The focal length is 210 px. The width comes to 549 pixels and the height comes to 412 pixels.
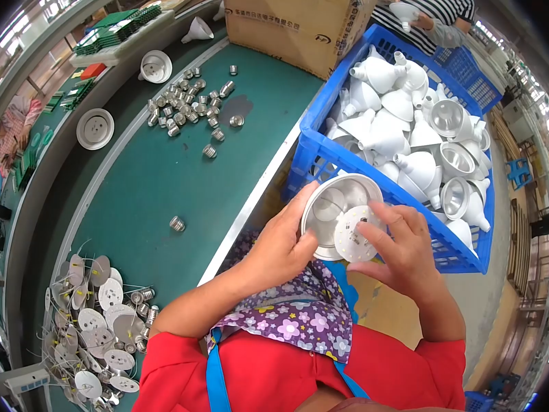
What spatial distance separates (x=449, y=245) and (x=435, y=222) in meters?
0.096

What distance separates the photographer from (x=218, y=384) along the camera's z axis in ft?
0.497

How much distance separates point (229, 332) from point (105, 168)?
0.490 meters

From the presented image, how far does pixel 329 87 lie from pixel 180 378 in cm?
55.4

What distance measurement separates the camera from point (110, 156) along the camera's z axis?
0.414 meters

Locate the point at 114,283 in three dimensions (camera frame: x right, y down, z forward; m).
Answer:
(-0.329, 0.156, 0.320)

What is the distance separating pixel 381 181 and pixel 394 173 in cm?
24.3

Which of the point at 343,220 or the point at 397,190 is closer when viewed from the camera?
the point at 343,220

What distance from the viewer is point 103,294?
30.3cm

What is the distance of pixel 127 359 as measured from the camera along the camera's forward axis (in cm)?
28.1

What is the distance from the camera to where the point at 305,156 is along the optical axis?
1.584 feet

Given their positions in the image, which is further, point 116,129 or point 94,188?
point 116,129

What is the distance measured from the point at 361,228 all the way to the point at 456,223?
1.488ft

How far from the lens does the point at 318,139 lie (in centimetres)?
35.4

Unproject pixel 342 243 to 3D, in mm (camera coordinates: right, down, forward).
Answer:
(85, 47, 253)

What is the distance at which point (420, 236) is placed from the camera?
0.646ft

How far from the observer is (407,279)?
0.642 ft

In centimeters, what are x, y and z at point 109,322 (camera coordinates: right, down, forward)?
(-32.8, 22.8, 27.3)

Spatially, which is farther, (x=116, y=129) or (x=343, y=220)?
(x=116, y=129)

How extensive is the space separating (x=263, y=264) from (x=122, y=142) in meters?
0.494

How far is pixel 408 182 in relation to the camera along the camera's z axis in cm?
47.0

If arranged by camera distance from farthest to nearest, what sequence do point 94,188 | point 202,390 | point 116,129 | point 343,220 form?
point 116,129, point 94,188, point 343,220, point 202,390

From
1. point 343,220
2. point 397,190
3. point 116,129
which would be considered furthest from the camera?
point 116,129
